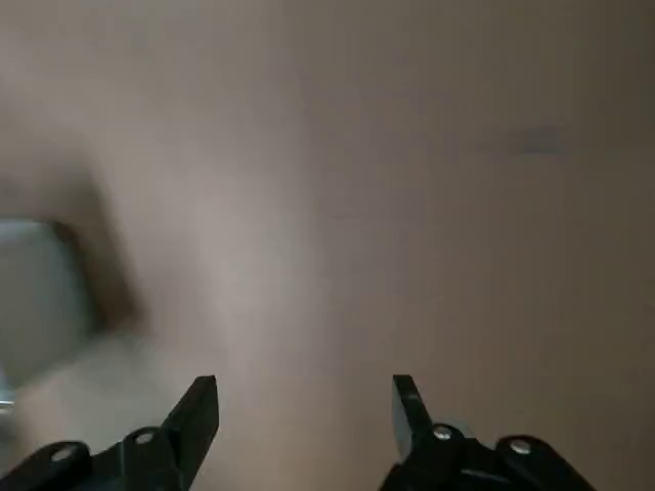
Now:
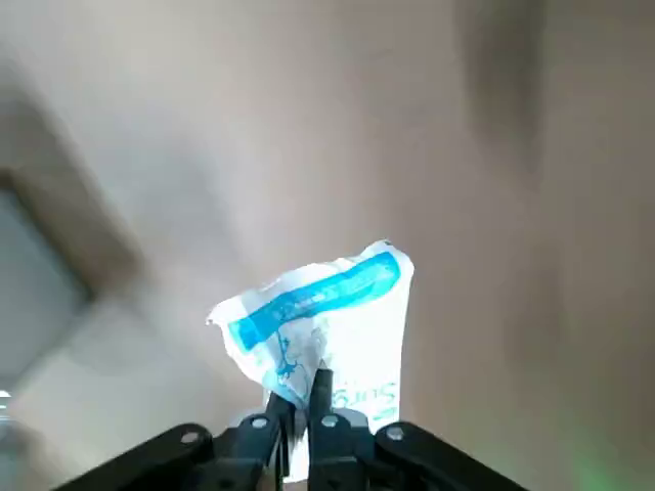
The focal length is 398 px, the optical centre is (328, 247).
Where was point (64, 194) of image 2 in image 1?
[102, 248]
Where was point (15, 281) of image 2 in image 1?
[46, 305]
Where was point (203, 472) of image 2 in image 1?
on the gripper
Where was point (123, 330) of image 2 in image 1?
[117, 359]
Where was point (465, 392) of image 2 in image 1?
out of view
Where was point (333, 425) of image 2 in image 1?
on the gripper
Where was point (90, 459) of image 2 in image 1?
hidden
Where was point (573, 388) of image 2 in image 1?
out of view
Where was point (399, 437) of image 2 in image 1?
on the gripper
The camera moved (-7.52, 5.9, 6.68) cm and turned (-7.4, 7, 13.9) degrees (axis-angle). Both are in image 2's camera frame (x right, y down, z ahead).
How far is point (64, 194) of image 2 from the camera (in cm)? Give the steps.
Match in image 1: (102, 248)
Lens distortion: small
Without the rotation = (102, 248) rotated by (7.4, -7, -13.9) degrees = (34, 260)
Disparity in y = 260 - 194 = 66 px
Pixels from centre = 260 - 247 = 13 px
Depth = (focal length · move down - pixels from centre · move ahead) / disparity = (398 · 5.9 - 13 · 6.68) / 66 = (2348.2 - 86.84) / 66 = 2261.36 / 66 = 34.3 cm
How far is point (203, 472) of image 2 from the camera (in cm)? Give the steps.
Match in image 1: it moves with the camera, so can't triangulate
Depth ≈ 8.4 cm
